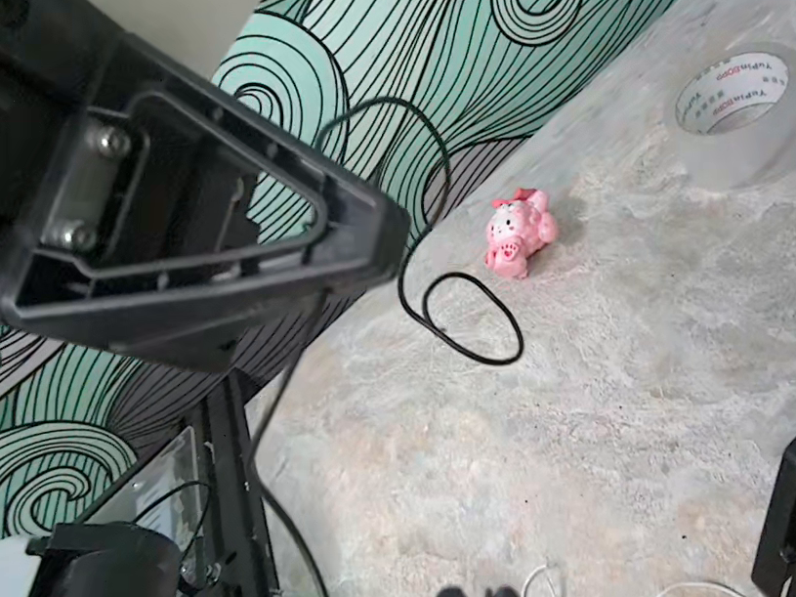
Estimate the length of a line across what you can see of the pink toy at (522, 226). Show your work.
Real span ≈ 6.7 cm
Opposite edges: (519, 279), (525, 189)
Span in the image = √((525 - 519)² + (279 - 189)²) = 90 px
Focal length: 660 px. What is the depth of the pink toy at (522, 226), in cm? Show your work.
Distance = focal length × real span / span in the image = 660 × 6.7 / 90 = 49.1 cm
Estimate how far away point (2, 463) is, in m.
0.620
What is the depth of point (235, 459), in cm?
58.3
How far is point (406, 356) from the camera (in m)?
0.545
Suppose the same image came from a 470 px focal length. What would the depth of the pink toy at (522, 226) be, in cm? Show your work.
Distance = focal length × real span / span in the image = 470 × 6.7 / 90 = 35.0 cm
